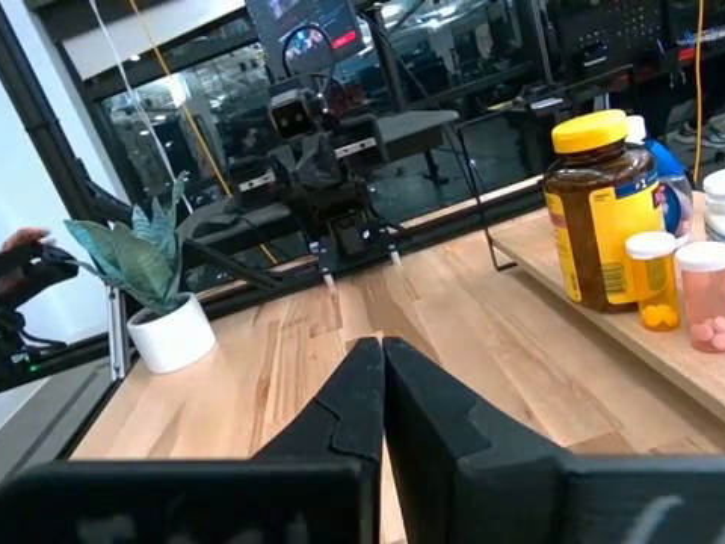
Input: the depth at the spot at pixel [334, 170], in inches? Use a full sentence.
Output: The spot at pixel [334, 170] has a depth from the camera of 22.3 inches.
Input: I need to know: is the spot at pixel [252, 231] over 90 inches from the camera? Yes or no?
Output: no
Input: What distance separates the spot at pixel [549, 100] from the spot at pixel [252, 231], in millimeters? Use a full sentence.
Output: The straight-line distance between the spot at pixel [549, 100] and the spot at pixel [252, 231] is 1818 millimeters.
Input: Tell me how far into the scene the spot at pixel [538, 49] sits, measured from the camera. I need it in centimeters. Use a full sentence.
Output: Looking through the camera, the spot at pixel [538, 49] is about 346.4 centimeters away.
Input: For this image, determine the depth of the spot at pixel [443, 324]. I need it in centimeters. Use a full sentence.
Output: The distance from the camera to the spot at pixel [443, 324] is 52.4 centimeters.
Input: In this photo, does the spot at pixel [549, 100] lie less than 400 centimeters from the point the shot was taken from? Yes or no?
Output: yes
